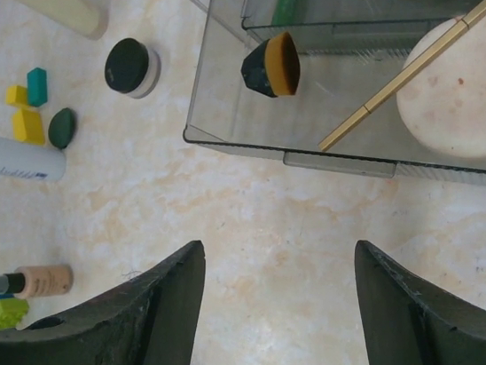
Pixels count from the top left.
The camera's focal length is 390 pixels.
> Suppose the beige round disc is slid to the right in the camera's view while the gripper stays still. Relative to the gripper, is the beige round disc moving away from it or toward it?
Options: away from it | toward it
away from it
> To centre the beige round disc in the next shot, should the wrist yaw left or right?
Options: right | left
right
